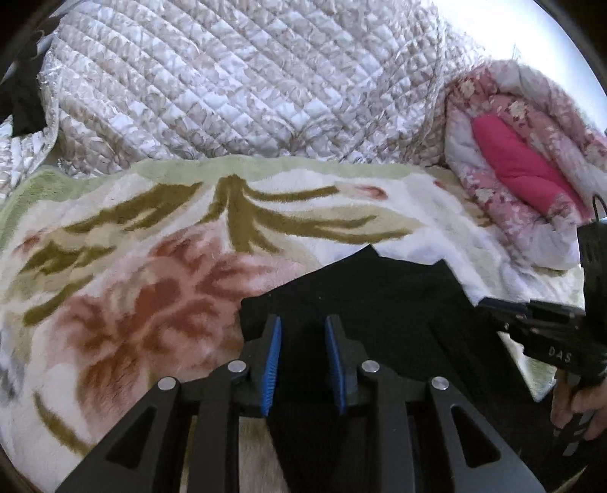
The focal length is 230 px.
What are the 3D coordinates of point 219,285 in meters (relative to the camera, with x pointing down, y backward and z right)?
(0.019, -0.170, -0.062)

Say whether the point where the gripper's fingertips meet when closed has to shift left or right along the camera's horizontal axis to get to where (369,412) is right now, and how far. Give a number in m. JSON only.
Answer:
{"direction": "right", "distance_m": 0.021}

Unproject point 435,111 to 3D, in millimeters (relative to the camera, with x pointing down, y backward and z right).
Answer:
(-322, -365, 292)

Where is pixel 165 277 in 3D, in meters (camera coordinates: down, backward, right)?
(0.013, -0.162, -0.107)

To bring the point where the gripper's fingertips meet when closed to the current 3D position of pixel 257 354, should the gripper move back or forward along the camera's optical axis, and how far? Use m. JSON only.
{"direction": "back", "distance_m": 0.045}

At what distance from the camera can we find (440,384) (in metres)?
0.061

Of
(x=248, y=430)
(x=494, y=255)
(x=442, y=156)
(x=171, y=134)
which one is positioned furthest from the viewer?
(x=442, y=156)

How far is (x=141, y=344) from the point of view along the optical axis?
125 millimetres

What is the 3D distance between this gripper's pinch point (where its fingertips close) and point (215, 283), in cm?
7.8

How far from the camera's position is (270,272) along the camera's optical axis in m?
0.193

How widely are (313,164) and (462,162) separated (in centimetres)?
36.5

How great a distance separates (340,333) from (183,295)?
117 mm

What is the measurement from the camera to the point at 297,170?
29.8 cm

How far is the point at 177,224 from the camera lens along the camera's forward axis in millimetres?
217

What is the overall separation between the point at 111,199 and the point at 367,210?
0.976 feet

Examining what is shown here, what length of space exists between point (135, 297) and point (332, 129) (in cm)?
37.9

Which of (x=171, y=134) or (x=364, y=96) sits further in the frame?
(x=364, y=96)

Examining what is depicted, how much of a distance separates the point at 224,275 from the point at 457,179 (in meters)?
0.526

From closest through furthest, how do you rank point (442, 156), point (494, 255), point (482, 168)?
point (494, 255), point (482, 168), point (442, 156)

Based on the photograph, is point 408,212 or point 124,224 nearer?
point 124,224

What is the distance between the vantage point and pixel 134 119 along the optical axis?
0.245 m

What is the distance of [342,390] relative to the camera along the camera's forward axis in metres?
0.068

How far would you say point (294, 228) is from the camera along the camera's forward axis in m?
0.239

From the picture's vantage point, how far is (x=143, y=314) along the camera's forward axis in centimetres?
14.0

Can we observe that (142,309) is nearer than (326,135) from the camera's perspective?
Yes

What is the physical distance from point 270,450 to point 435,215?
34.1cm

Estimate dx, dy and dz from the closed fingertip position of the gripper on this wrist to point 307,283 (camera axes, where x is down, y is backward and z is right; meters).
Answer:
(-0.018, -0.040, 0.005)
